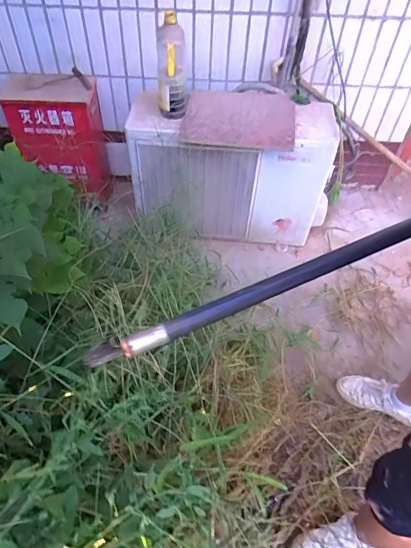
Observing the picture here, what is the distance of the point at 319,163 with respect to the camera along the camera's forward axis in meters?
1.569

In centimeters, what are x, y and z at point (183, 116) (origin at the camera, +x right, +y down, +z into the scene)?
(-8.0, -55.9, 144.7)

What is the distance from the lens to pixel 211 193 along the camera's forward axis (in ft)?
5.234

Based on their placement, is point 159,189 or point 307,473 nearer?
point 307,473

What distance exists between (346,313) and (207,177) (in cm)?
77.2

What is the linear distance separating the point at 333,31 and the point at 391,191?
0.879 metres

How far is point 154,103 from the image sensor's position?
4.826 ft

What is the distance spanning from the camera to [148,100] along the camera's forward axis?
1496 millimetres

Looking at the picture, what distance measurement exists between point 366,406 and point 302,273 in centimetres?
104.1

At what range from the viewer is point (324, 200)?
5.720ft

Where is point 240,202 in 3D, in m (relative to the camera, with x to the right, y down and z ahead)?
(0.142, -0.288, 1.641)

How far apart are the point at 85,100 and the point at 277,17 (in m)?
0.775

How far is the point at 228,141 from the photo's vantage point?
141.6 centimetres

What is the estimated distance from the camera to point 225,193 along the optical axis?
1.603 metres

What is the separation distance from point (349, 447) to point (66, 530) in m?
1.008

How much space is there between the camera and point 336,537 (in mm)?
1049

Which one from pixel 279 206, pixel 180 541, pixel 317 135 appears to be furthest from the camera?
pixel 279 206

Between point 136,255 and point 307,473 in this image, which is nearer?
point 307,473

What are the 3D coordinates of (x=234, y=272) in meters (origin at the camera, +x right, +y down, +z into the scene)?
(0.124, -0.001, 1.693)

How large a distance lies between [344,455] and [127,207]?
1231 mm

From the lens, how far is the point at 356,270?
1730 millimetres

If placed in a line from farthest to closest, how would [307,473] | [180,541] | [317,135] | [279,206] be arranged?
[279,206]
[317,135]
[307,473]
[180,541]

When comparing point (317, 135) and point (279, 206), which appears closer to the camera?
point (317, 135)
